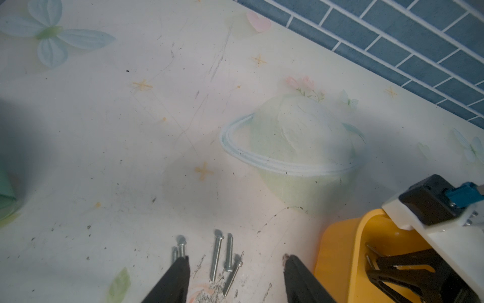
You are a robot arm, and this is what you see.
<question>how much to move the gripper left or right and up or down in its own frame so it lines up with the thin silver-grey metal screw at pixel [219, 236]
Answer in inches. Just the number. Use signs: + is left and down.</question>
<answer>(0.8, 2.7)</answer>
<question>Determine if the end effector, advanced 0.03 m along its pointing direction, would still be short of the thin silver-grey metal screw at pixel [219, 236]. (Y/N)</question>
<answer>Y</answer>
